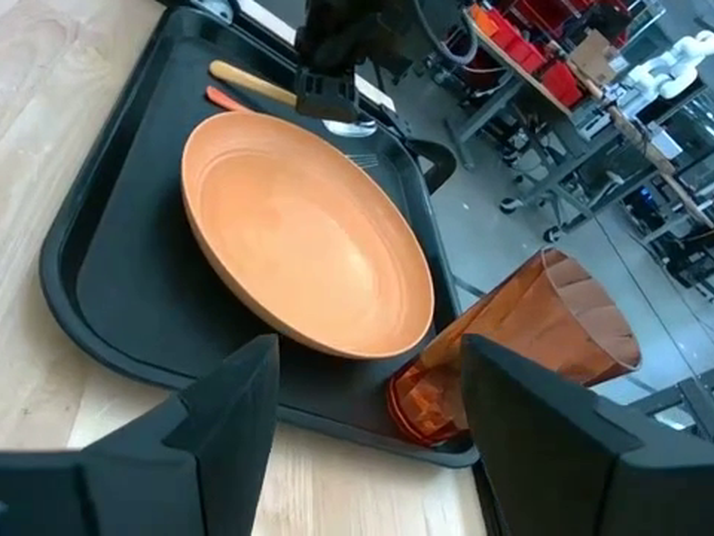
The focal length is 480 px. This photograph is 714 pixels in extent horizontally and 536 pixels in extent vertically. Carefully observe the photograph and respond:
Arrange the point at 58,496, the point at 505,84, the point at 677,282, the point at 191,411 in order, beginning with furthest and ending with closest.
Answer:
the point at 677,282, the point at 505,84, the point at 191,411, the point at 58,496

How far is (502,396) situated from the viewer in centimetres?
8.6

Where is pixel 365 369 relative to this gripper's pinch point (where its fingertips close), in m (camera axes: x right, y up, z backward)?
(0.004, -0.059, -0.261)

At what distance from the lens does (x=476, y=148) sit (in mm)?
4340

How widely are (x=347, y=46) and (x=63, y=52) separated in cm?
22.4

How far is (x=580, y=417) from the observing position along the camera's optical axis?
0.069 meters

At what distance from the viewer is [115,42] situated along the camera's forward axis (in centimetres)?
40.1

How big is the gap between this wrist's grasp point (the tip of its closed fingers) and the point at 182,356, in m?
0.196

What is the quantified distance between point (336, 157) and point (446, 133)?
3.731 m

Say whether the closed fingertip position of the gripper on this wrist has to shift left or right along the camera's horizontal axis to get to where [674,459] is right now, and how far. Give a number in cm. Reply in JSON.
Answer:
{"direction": "right", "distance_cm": 3.5}

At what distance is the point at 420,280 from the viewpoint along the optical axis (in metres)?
0.443

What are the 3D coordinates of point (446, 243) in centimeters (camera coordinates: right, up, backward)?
(50.5, 13.9, -280.3)

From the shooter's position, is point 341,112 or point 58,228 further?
point 341,112

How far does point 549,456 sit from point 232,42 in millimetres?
548

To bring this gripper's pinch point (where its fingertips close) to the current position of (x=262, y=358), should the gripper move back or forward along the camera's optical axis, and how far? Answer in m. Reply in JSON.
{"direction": "back", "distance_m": 0.021}

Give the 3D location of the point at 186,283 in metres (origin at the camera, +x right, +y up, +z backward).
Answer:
(-0.111, -0.010, -0.305)

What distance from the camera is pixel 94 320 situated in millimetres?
249

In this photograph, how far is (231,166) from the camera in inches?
15.47

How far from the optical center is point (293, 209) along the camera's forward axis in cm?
43.0

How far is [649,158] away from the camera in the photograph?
3.454m

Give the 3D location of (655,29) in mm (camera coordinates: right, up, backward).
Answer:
(2601, 2094, -4419)

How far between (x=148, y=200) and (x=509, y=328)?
25.1 centimetres

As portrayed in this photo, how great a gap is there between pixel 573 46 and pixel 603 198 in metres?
1.184

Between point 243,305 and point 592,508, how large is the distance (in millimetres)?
284

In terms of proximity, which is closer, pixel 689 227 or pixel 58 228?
pixel 58 228

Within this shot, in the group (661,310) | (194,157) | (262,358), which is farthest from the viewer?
(661,310)
